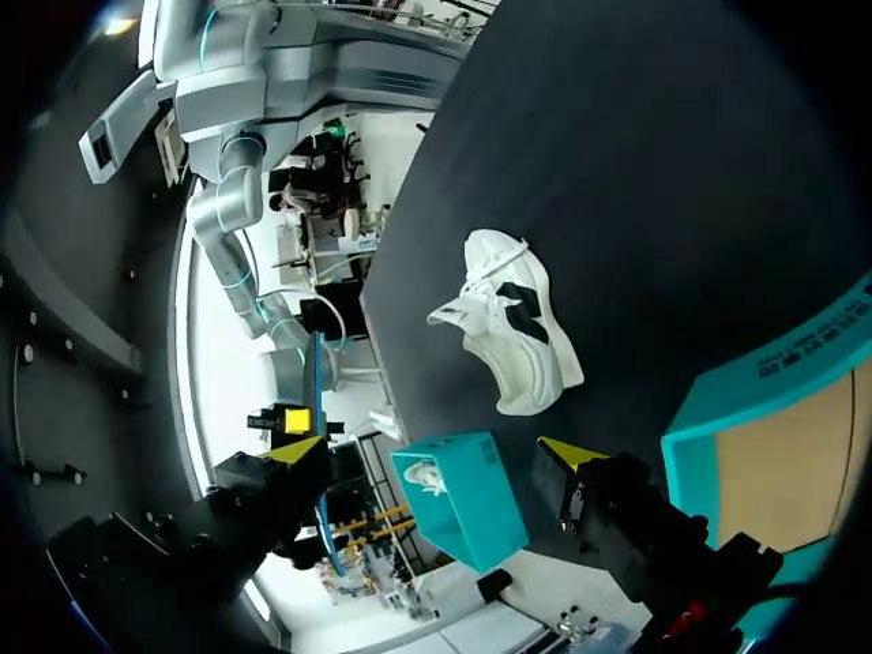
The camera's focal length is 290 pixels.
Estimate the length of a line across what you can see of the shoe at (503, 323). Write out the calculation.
True size ≈ 14.2 cm
Edge pixels: (467, 351), (548, 291)
Apparent size = √((548 - 467)² + (351 - 291)²) = 101 px
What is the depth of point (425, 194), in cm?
61.8
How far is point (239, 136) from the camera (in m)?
0.496
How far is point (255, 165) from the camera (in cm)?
50.2
